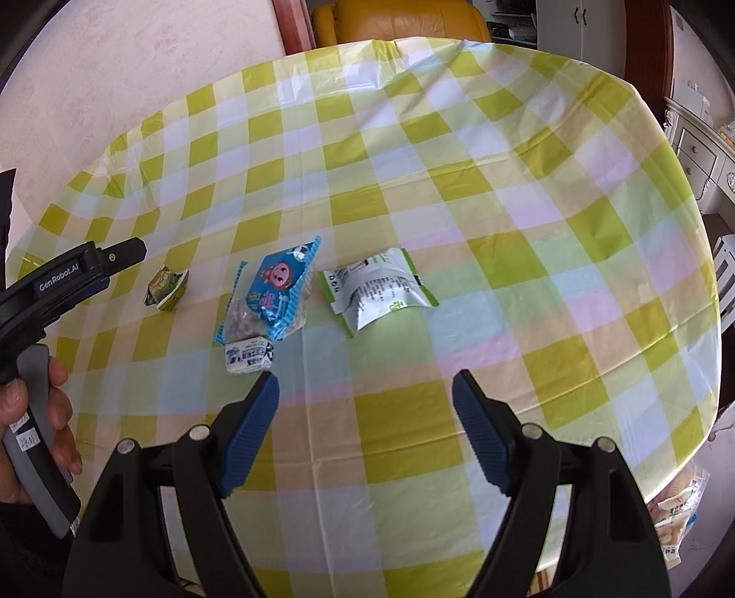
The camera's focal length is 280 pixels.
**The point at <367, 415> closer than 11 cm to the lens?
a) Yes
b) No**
b

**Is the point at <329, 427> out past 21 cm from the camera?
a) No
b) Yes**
a

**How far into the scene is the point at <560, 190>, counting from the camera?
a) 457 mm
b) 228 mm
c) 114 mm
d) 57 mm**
b

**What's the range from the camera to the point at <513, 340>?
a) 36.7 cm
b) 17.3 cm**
b

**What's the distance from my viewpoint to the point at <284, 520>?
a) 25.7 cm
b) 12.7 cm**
b

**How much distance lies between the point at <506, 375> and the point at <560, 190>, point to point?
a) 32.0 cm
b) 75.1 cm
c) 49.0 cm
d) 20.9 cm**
d

